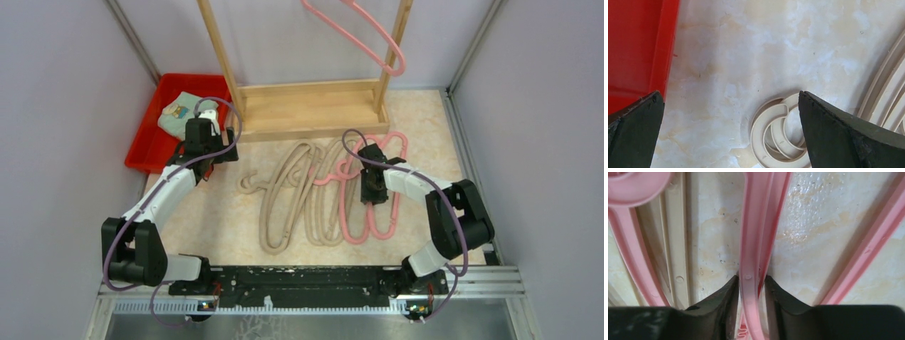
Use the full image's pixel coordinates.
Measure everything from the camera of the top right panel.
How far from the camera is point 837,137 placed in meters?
0.102

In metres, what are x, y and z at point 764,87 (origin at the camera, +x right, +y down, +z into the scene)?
(0.009, 0.004, 0.277)

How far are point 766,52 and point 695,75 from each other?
8.7 cm

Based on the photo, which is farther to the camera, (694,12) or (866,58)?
(866,58)

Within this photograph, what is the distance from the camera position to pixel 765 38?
10.78 inches

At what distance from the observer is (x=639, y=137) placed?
0.106 m

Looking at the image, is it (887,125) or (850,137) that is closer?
(850,137)

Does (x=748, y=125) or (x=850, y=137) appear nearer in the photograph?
(x=850, y=137)

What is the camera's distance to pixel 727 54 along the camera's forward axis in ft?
0.881

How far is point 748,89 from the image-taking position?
0.275 meters

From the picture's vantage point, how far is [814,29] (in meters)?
0.281

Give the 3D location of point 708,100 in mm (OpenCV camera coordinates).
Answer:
(-56, 19, 269)

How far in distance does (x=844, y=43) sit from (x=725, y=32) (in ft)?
0.468

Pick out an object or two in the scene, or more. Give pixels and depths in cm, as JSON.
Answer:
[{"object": "beige hooks", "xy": [775, 137], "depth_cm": 27.5}]

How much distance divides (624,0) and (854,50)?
0.910 ft

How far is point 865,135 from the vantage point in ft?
0.281

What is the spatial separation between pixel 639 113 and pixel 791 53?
205mm

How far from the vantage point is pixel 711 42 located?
0.870ft
